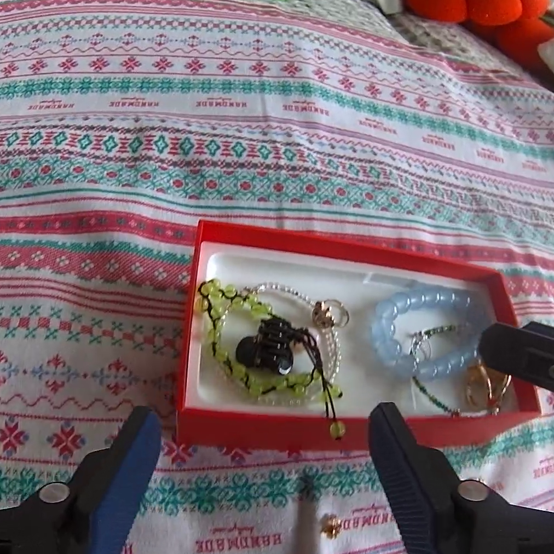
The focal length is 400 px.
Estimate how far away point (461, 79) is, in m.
0.412
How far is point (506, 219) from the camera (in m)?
0.333
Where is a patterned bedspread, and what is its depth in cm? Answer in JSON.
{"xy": [32, 153], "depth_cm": 22.4}
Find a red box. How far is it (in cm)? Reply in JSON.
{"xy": [199, 425], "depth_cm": 15.6}
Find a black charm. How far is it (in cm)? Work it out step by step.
Pixel: (269, 348)
Opposite edges: (261, 368), (275, 316)
Size in pixels = sqrt((275 - 261)^2 + (368 - 316)^2) = 54 px
True size: about 2.3 cm
Distance = focal length * true size / size in pixels = 400 * 2.3 / 54 = 17.0 cm
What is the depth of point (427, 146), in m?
0.354
